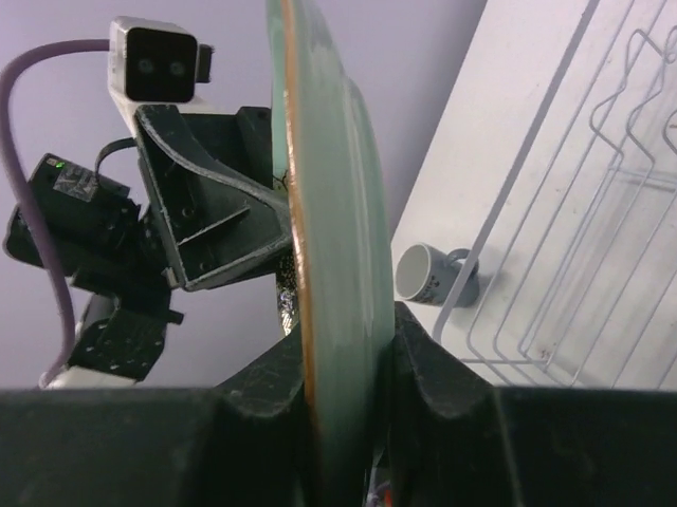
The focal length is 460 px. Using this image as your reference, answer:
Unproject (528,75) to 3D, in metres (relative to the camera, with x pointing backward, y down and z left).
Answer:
(-0.573, -0.230, -0.245)

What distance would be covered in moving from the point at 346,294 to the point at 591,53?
1.761 feet

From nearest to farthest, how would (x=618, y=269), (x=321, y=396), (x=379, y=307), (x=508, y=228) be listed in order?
(x=321, y=396) < (x=379, y=307) < (x=618, y=269) < (x=508, y=228)

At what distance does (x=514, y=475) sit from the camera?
0.095 feet

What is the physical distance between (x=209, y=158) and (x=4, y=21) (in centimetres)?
53.5

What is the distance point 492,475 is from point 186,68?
0.982 feet

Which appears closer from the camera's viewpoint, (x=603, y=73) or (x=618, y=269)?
(x=618, y=269)

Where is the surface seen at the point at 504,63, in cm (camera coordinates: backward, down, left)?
(-62.5, -26.6, -23.2)

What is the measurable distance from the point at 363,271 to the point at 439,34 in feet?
2.517

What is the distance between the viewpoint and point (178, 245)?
23.8cm

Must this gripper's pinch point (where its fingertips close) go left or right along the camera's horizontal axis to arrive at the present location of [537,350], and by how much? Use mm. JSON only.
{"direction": "right", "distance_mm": 192}

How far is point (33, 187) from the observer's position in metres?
0.281

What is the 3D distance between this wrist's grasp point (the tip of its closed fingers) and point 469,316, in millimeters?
433

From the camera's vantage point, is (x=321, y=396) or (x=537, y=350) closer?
(x=321, y=396)

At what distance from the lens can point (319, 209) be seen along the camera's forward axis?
0.088m

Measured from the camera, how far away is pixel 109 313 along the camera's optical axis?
340mm

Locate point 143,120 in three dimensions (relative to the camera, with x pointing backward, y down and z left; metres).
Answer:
(-0.243, -0.069, 0.100)

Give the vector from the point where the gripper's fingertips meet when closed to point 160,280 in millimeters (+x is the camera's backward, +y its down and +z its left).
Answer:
(-192, 2, 136)

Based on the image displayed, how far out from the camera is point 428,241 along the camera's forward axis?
0.673m

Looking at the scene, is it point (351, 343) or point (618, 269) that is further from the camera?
point (618, 269)

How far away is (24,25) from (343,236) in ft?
2.243

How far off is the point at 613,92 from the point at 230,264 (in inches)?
17.11

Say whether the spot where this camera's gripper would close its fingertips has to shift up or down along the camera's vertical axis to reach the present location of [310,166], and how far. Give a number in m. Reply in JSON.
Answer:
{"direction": "up", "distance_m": 0.034}

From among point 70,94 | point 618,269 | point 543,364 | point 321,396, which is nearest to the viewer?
point 321,396

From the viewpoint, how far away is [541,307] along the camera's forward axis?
1.476 feet

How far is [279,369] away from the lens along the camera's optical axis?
0.088m

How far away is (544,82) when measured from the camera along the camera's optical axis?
1.779 ft
